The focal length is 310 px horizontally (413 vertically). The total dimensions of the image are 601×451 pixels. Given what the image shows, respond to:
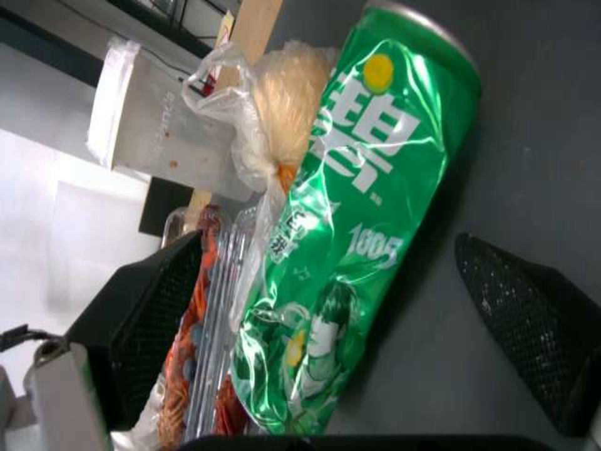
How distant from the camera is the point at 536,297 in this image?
0.08m

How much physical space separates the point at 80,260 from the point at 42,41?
38.2cm

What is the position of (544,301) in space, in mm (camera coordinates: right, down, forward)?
(63, 14, 78)

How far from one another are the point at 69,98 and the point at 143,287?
86.1 cm

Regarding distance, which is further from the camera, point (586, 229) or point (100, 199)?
point (100, 199)

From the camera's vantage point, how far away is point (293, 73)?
214mm

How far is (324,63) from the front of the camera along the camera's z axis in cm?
22.5

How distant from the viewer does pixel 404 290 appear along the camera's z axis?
0.15 meters

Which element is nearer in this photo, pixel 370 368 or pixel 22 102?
pixel 370 368

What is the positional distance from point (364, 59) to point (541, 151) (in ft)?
0.22

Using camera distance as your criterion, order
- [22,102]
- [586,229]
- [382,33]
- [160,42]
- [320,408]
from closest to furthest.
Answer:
[586,229]
[382,33]
[320,408]
[22,102]
[160,42]

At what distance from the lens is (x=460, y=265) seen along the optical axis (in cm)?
11.9

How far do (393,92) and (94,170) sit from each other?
735 mm

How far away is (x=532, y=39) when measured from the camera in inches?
4.58

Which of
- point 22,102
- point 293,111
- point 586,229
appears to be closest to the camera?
point 586,229

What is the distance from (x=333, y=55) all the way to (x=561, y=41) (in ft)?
0.53

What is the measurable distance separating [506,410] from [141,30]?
4.313 feet

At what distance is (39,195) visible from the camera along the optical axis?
65.7 cm

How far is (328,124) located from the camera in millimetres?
128

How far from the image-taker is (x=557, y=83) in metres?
0.11

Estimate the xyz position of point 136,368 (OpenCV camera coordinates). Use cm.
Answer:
(-4.3, 2.8, 7.9)

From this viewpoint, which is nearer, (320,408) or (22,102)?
(320,408)

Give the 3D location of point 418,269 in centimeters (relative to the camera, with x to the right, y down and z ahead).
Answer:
(5.5, 1.5, 14.5)
